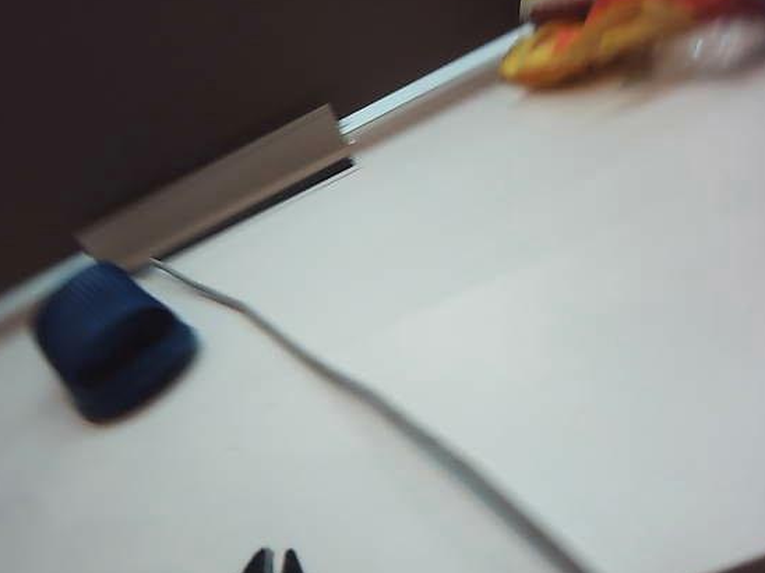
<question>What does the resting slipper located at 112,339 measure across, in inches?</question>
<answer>3.9 in.</answer>
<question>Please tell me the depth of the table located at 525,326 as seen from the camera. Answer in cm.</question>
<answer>34.4 cm.</answer>
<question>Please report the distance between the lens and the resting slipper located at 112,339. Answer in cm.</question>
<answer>51.7 cm.</answer>
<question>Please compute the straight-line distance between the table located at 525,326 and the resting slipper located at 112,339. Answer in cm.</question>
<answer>33.3 cm.</answer>
